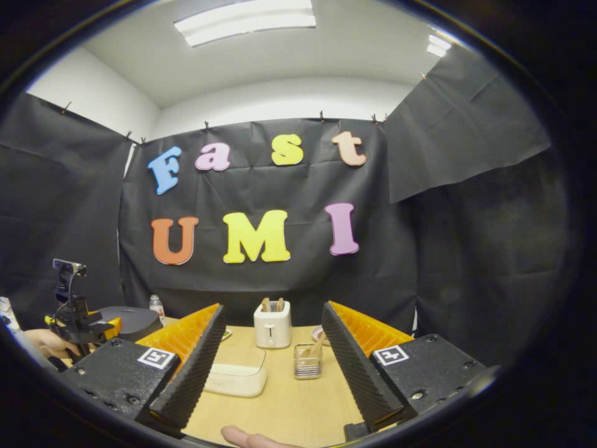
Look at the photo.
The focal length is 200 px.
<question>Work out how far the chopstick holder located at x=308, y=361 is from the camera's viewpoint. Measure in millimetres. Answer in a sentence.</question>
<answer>The camera sees the chopstick holder located at x=308, y=361 at a depth of 402 millimeters.</answer>
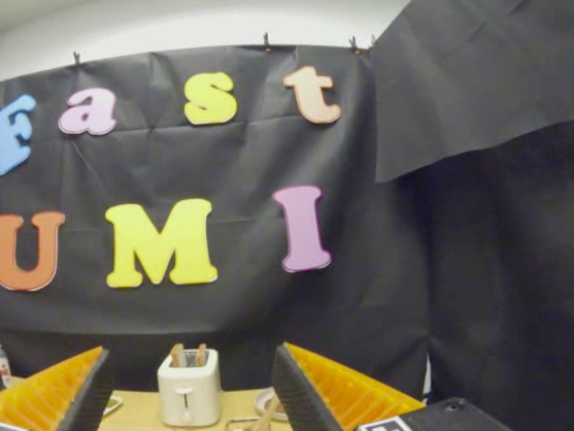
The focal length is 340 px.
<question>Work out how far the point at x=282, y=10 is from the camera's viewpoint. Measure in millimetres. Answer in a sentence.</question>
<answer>The camera sees the point at x=282, y=10 at a depth of 1667 millimeters.</answer>
